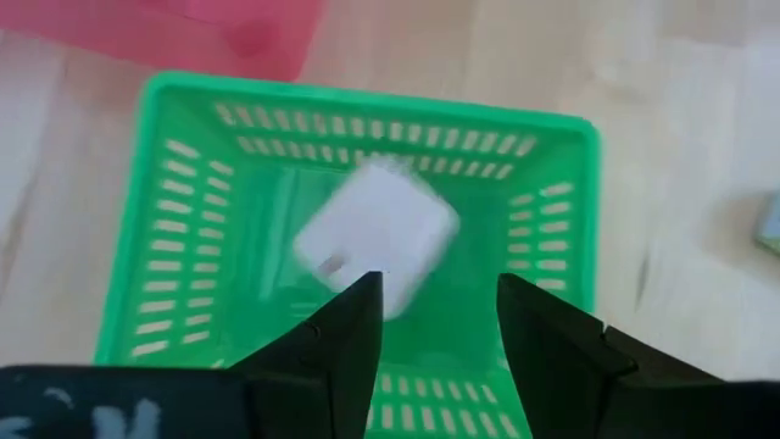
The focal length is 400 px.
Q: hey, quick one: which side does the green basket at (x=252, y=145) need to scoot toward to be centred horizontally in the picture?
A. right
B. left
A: A. right
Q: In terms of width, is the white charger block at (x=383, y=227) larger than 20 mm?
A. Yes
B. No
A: A. Yes
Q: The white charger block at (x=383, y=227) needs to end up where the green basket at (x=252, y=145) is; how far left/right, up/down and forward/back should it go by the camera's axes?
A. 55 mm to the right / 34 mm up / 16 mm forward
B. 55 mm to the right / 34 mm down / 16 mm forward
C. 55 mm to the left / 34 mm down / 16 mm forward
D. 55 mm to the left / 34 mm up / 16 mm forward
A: D. 55 mm to the left / 34 mm up / 16 mm forward
